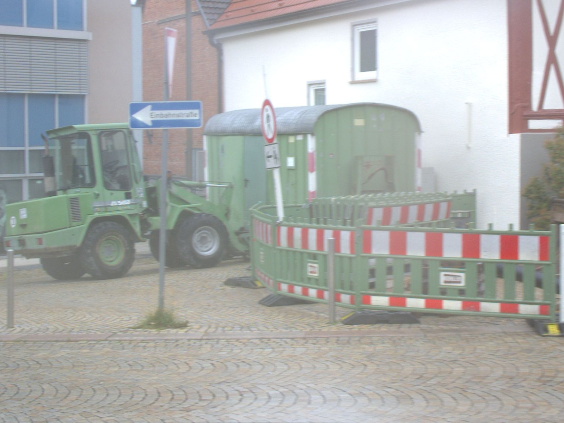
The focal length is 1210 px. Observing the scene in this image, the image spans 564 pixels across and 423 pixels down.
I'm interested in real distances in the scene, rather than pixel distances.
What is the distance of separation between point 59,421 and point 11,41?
24.4 m

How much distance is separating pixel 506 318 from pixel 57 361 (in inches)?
180

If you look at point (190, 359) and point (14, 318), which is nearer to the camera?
point (190, 359)

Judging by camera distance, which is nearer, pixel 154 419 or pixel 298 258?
pixel 154 419

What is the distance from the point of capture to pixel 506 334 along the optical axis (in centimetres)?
1248

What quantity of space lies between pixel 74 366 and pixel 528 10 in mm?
12292

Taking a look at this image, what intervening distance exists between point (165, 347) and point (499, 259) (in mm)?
3534

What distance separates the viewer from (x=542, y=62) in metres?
20.9

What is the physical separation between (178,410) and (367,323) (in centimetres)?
435

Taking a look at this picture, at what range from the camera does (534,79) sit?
20844 millimetres

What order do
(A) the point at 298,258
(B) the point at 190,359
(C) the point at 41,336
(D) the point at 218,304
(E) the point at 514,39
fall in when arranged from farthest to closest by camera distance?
(E) the point at 514,39 > (D) the point at 218,304 > (A) the point at 298,258 > (C) the point at 41,336 > (B) the point at 190,359

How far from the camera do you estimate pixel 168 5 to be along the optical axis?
51.5 m

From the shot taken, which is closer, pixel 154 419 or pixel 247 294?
pixel 154 419

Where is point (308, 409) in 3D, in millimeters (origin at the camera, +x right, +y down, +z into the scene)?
(192, 1440, 8879)

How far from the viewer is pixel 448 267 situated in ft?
41.8

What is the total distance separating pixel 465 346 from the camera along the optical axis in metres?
12.5

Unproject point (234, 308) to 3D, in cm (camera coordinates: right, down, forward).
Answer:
(-60, 122, 1527)

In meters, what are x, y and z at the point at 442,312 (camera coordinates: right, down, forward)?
(1.68, 1.05, 12.75)

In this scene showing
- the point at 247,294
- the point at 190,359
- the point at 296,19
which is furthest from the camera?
the point at 296,19

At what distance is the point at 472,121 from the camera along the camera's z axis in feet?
72.8

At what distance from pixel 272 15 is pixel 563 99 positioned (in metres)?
9.77

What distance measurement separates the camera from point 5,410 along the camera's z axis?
9072 mm

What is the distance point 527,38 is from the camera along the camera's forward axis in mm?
20882
